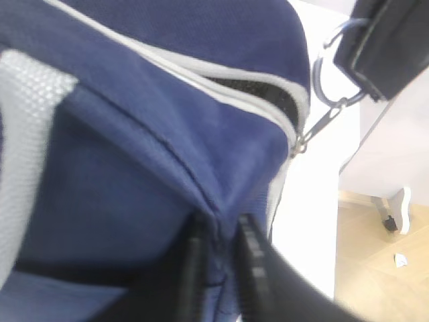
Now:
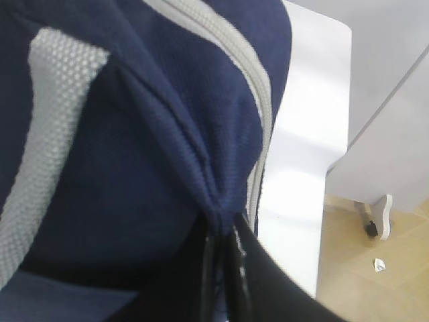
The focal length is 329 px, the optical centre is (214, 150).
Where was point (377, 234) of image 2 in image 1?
[396, 229]
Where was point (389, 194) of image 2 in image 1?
[406, 188]
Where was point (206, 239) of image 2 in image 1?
on the gripper
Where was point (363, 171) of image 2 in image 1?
[378, 165]
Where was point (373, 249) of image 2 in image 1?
[393, 245]
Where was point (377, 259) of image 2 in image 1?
[397, 254]
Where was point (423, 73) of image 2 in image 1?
out of view
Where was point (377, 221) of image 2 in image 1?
[396, 215]
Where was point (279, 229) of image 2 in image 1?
[286, 228]
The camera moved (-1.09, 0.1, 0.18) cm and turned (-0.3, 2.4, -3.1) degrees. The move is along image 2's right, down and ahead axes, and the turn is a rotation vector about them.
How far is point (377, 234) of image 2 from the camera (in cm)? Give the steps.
Match in image 1: (396, 229)
Lens distortion: small
With the camera's turn undone = (396, 229) rotated by (0.3, -2.4, 3.1) degrees = (374, 235)
Parallax in x = 374 - 377 = -3 px, too small to triangulate
Depth: about 132.3 cm
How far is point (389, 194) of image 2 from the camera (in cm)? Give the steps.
Match in image 1: (406, 188)
Lens distortion: small
With the camera's turn undone = (406, 188) rotated by (0.3, -2.4, 3.1) degrees = (386, 195)
Parallax in x = 386 - 389 = -3 px, too small to triangulate
Depth: about 127.2 cm
